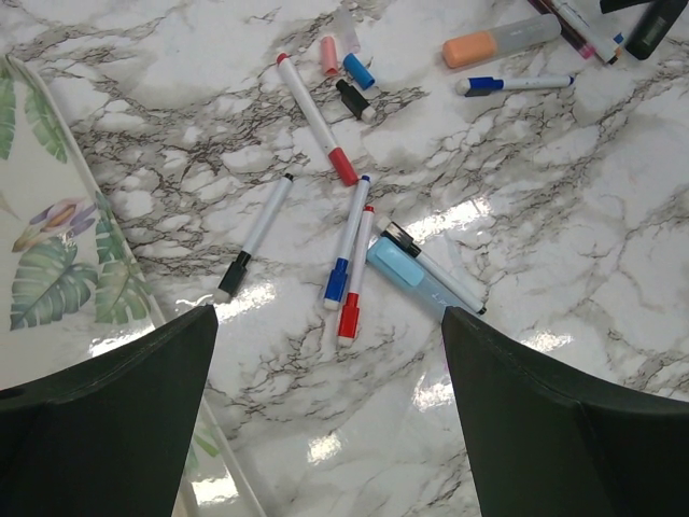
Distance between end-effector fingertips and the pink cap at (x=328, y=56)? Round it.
I estimate 28 centimeters.

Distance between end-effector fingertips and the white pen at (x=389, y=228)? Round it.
I estimate 19 centimeters.

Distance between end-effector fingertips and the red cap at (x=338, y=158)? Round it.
I estimate 21 centimeters.

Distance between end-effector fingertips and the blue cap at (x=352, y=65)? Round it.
I estimate 27 centimeters.

